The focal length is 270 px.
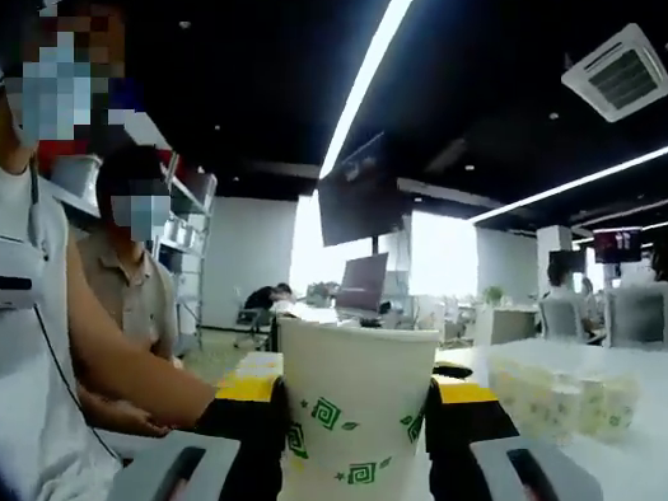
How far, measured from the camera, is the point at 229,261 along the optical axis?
15.766ft

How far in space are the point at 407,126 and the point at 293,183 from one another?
2.402 meters

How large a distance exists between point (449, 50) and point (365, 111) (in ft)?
4.178

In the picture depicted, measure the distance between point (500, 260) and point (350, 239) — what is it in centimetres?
569.0

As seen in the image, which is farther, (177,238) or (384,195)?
(177,238)

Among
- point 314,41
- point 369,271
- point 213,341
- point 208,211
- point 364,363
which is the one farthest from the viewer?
point 213,341

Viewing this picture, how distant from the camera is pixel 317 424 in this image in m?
0.088

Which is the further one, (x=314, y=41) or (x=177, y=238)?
(x=177, y=238)

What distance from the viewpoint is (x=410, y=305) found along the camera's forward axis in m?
3.489

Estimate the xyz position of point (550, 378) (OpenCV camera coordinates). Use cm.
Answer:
(31.7, 19.0, 26.9)

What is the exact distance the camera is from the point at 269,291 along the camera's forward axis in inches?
152.44

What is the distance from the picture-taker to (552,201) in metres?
3.964

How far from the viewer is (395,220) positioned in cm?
85.2

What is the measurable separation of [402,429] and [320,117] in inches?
128.16

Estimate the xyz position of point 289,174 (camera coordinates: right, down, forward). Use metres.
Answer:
(-0.742, -1.248, 4.302)

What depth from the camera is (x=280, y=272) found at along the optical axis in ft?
16.036

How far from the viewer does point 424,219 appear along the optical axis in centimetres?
552.6

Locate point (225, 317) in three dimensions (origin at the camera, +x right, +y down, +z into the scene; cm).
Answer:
(-199.9, 121.0, 457.7)

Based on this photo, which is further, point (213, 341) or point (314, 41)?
point (213, 341)

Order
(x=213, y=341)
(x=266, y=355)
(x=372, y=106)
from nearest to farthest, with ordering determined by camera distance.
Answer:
(x=266, y=355), (x=372, y=106), (x=213, y=341)

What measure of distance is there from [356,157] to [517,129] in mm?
2754

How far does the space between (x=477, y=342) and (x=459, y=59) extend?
376.8 centimetres

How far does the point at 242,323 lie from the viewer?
3664 mm
